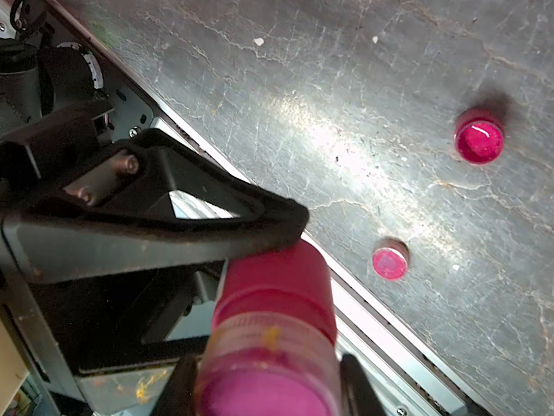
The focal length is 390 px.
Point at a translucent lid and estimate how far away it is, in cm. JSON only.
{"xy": [270, 404], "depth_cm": 8.4}
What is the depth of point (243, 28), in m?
0.350
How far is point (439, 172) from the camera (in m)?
0.321
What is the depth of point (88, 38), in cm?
42.6
